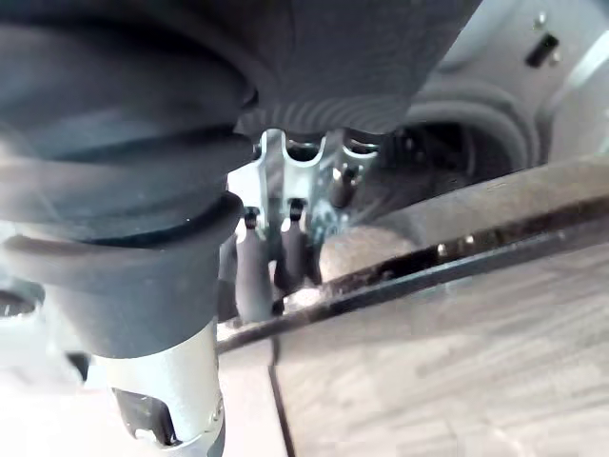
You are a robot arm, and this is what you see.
Between the surface at (147, 48) and the surface at (294, 109), what's closest to the camera? the surface at (147, 48)
The surface at (464, 16) — depth? about 62 mm
Distance from the surface at (147, 48) to the surface at (579, 39)? about 229 mm
